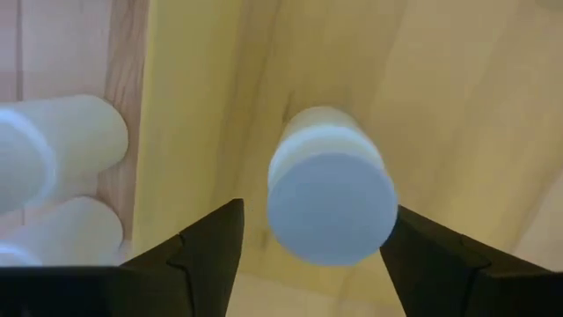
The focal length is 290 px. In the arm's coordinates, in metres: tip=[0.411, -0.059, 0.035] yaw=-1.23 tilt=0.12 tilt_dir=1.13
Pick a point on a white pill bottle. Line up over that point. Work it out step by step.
White pill bottle: at (330, 207)
Spot straight below the gripper: (309, 208)
Offset right in the image ≈ 0.004 m
Offset up in the image ≈ 0.014 m
Image right, in the arm's axes = (cos(yaw), sin(yaw)) = (cos(-1.23), sin(-1.23)) = (0.334, -0.942)
Image up, in the arm's axes = (-sin(yaw), cos(yaw)) = (0.942, 0.334)
Move = offset right · image right + offset up · image up = 0.004 · (0.334, -0.942) + 0.014 · (0.942, 0.334) = (0.015, 0.001) m
New position = tip + move = (0.411, -0.059) + (0.015, 0.001) = (0.426, -0.058) m
Distance to move = √(0.015² + 0.001²) = 0.015 m
Lined up to begin with (within 0.02 m)? 0.015 < 0.02, so yes
